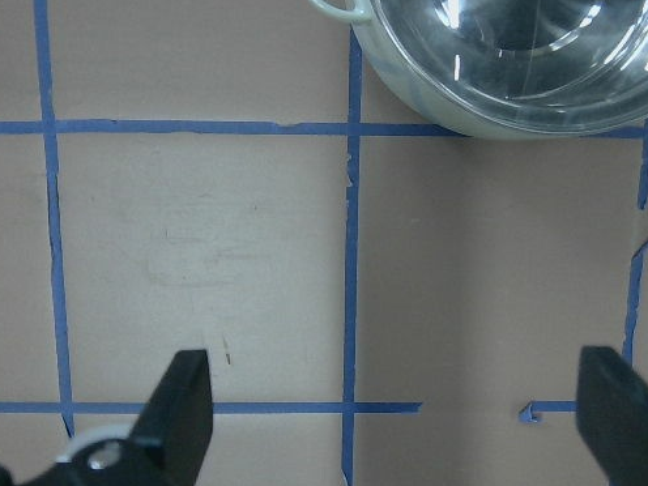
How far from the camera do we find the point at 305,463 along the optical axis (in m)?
0.538

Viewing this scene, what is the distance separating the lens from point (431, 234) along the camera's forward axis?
0.497 metres

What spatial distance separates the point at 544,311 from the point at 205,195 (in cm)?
29.6

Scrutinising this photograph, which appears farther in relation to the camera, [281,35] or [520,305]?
[520,305]

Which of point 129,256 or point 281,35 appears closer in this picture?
point 281,35

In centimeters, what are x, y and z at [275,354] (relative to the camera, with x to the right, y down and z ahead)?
(-4.1, 9.3, 51.9)

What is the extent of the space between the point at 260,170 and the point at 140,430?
38.6 cm

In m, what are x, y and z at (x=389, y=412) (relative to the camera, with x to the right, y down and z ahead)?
(0.057, 0.145, 0.528)

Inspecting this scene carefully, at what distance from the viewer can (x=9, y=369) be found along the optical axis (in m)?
0.523

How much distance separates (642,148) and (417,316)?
0.747 feet

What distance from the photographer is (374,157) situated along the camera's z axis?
0.485 m

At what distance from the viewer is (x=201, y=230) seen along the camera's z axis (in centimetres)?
49.8

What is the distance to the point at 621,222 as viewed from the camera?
49.3 centimetres

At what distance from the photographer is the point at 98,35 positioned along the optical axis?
46.9cm

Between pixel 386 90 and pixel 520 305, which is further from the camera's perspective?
pixel 520 305

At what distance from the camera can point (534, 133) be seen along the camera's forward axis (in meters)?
0.344

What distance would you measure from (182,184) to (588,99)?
1.001 ft

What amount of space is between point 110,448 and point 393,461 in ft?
1.543

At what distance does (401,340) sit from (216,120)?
23.5cm

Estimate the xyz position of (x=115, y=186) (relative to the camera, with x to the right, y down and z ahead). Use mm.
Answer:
(-165, -45, 492)

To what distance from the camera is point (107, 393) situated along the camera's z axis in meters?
0.527
